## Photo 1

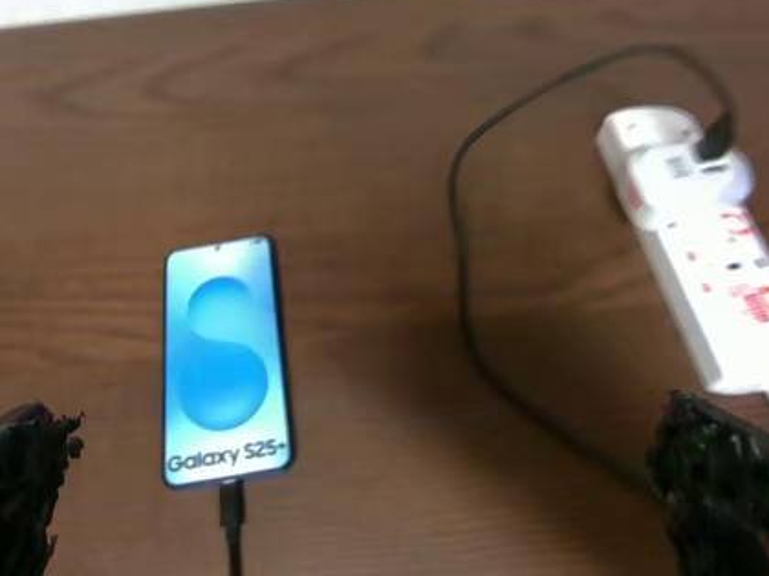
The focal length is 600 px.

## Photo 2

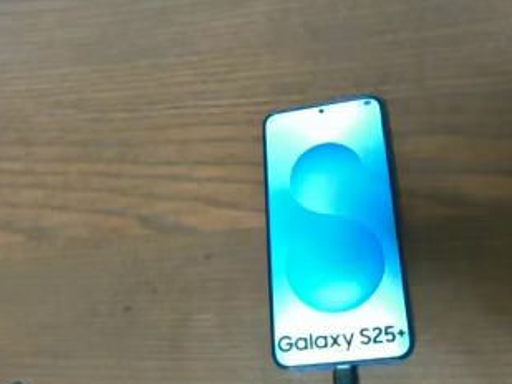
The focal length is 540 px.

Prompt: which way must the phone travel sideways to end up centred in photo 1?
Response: right

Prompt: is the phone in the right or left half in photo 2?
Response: right

